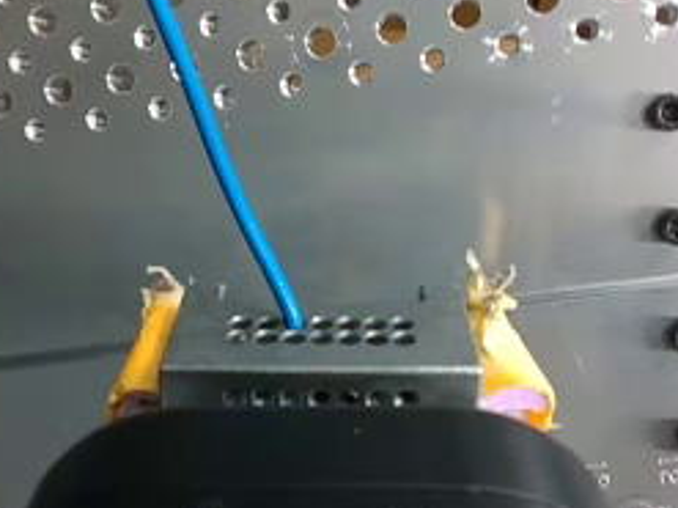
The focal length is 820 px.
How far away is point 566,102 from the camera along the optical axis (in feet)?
0.794

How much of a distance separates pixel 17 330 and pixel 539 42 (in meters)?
0.184

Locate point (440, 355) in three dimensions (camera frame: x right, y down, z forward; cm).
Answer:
(1.4, 1.4, 11.0)

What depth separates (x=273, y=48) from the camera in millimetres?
240

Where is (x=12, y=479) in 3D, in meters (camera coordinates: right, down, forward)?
(-0.109, 0.075, 0.272)

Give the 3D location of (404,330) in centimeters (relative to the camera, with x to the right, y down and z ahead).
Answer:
(0.9, 1.1, 11.6)

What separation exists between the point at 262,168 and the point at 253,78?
0.086 ft

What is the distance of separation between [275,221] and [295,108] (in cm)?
3.3

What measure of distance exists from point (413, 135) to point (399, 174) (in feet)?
0.039

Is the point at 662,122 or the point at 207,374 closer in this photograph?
the point at 207,374

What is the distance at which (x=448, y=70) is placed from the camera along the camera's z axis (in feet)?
0.786

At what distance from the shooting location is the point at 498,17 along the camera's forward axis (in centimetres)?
23.6

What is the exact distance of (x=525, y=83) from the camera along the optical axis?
0.792 feet

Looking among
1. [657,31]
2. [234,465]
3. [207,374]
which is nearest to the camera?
[234,465]

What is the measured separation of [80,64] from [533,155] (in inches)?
5.42

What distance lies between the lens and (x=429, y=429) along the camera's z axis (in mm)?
87

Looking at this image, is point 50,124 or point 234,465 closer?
point 234,465

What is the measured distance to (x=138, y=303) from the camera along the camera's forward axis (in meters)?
0.257

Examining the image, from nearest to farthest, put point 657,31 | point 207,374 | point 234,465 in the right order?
point 234,465
point 207,374
point 657,31

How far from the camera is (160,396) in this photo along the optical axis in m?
0.108

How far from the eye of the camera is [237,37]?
0.241m

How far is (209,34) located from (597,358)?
0.151 m

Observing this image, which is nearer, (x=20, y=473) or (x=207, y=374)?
(x=207, y=374)
